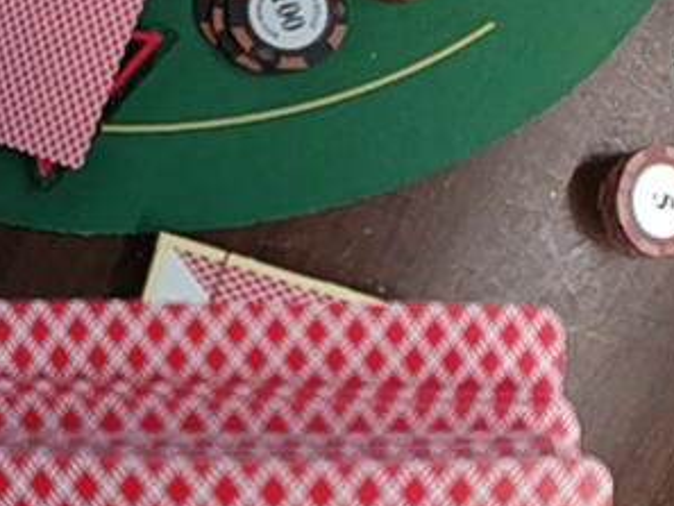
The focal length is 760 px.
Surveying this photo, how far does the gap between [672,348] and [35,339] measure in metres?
0.274

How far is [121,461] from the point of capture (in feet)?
0.190

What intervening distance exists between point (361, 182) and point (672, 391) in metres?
0.151

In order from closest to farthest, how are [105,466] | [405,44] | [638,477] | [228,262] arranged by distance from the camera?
[105,466], [228,262], [405,44], [638,477]

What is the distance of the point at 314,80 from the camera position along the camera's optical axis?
0.851 ft

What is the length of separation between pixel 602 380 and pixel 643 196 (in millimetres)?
72

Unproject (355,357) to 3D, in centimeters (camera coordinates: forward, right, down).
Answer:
(7.2, 0.2, 1.0)

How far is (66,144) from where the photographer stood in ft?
0.781

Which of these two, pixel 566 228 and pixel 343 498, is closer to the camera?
pixel 343 498

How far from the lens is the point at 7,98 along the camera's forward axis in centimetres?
23.5

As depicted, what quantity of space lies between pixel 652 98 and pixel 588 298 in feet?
0.269

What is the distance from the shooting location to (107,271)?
25.5cm

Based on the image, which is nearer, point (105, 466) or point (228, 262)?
point (105, 466)

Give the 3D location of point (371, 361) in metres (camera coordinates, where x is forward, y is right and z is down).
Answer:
(0.072, 0.003, 0.010)

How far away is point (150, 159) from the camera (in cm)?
25.3

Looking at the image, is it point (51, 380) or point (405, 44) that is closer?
point (51, 380)

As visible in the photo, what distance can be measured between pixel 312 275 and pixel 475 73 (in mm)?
93

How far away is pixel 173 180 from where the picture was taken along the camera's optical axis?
10.02 inches

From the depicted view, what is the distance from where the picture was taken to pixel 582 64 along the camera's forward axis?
0.273m

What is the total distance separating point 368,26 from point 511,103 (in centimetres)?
5.8

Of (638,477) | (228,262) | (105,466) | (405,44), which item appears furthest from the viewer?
(638,477)

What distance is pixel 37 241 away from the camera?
0.824ft

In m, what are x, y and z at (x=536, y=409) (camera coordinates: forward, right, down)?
(0.071, 0.019, 0.015)
